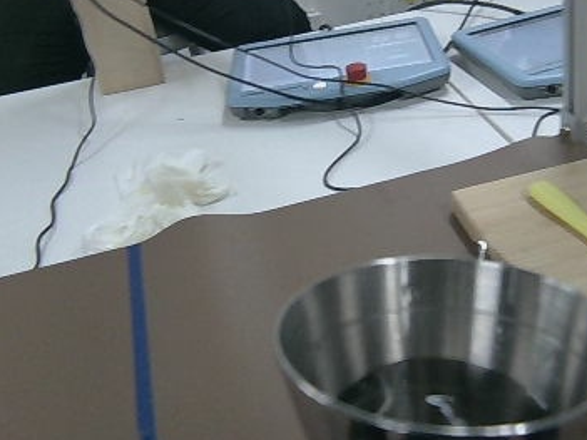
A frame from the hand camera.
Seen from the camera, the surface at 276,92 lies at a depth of 0.99m.
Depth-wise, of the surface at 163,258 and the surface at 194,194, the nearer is the surface at 163,258.
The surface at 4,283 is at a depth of 0.56m.
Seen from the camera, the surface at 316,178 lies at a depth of 0.85m.
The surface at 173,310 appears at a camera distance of 0.52m.
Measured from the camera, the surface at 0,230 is 0.81m away.
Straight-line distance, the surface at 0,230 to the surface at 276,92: 0.37m.
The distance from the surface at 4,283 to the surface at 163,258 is 0.11m.
